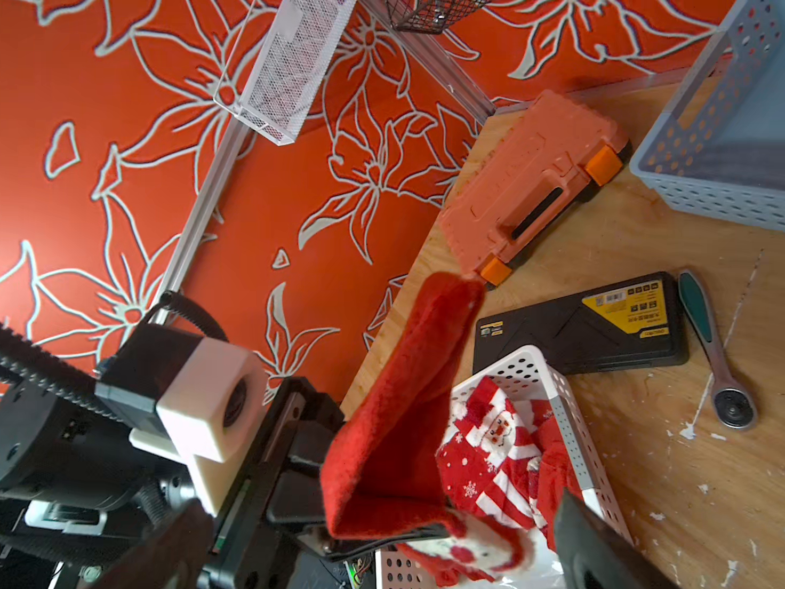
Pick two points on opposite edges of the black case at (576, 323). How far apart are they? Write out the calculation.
Physical size ≈ 9.0 cm
Opposite edges: (574, 294), (581, 372)
Size in pixels = √((581 - 574)² + (372 - 294)²) = 78 px
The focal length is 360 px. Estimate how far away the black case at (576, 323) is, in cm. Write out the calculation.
Distance from the camera = focal length · physical size / size in pixels = 360 · 9.0 / 78 = 41.5 cm
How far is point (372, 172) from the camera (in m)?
0.767
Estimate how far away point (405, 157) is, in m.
0.788
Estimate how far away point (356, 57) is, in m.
0.688
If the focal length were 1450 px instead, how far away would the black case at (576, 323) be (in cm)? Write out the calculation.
Distance from the camera = focal length · physical size / size in pixels = 1450 · 9.0 / 78 = 167.3 cm
